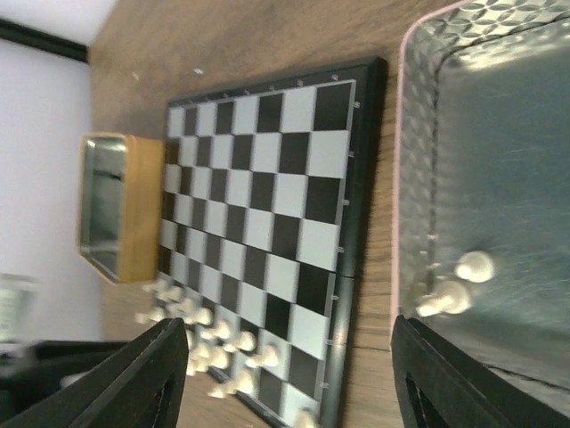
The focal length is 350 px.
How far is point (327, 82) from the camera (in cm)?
24.0
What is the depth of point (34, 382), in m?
0.227
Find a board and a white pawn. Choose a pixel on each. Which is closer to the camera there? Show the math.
Board: pixel (272, 158), depth: about 27.9 cm
White pawn: pixel (476, 267), depth: about 18.1 cm
Compare the depths: 18.1 < 27.9
Answer: white pawn
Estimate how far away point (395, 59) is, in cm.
22.1
